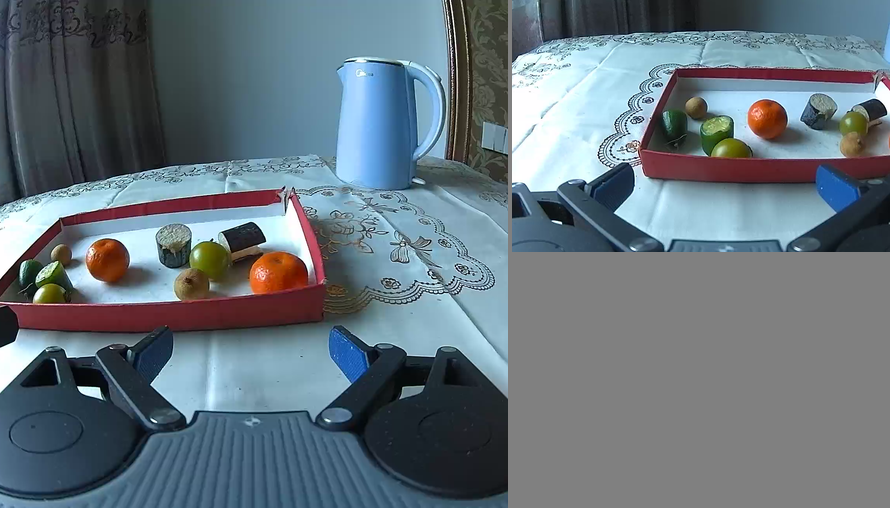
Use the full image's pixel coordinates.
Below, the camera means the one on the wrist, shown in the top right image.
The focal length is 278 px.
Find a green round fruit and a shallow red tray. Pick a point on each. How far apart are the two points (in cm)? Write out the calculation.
Green round fruit: pixel (732, 148), depth ≈ 24.1 cm
Shallow red tray: pixel (785, 169), depth ≈ 23.0 cm
Gap in the image plane ≈ 4.9 cm
Depth gap = 24.1 - 23.0 = 1.1 cm
Distance = √(gap in the image plane² + depth gap²) = √(4.9² + 1.1²) = 5.0 cm
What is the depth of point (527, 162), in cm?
25.0
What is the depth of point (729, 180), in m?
0.244
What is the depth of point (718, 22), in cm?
138.2
